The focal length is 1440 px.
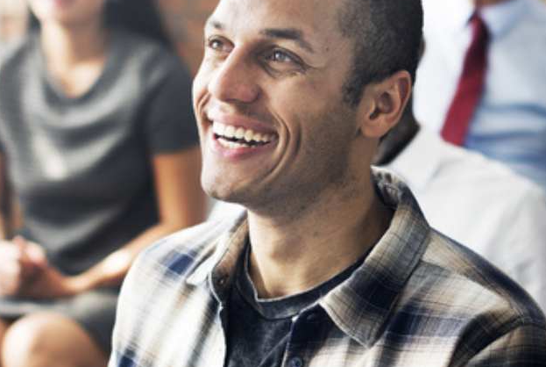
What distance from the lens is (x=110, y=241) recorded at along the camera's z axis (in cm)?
306

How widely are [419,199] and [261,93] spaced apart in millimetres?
654

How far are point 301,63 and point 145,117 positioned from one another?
1.59m

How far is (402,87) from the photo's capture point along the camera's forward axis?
1511mm

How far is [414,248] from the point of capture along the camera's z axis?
1473 mm

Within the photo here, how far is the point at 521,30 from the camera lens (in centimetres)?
312

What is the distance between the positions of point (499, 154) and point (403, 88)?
1.48 m

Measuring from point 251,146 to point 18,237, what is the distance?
163 cm

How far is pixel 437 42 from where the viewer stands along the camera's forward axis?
3073mm

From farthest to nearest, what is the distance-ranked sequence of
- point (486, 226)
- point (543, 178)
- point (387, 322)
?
point (543, 178) > point (486, 226) > point (387, 322)

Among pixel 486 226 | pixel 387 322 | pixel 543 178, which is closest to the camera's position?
pixel 387 322

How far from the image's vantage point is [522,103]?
297 centimetres

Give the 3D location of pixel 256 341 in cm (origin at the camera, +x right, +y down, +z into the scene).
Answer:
(-2, 17, 152)

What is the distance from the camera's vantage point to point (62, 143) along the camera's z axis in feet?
10.1

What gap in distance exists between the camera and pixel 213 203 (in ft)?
10.6

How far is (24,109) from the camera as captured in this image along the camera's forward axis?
124 inches

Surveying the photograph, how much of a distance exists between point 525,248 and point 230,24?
28.2 inches

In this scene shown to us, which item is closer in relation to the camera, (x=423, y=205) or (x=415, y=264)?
(x=415, y=264)

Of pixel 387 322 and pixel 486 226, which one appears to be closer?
pixel 387 322

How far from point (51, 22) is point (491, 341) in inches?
76.7

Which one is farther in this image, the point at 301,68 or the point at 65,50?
the point at 65,50

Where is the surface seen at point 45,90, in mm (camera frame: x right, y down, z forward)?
(-497, -201, 3142)

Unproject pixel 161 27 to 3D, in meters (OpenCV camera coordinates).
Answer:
(-0.25, -0.34, 3.20)
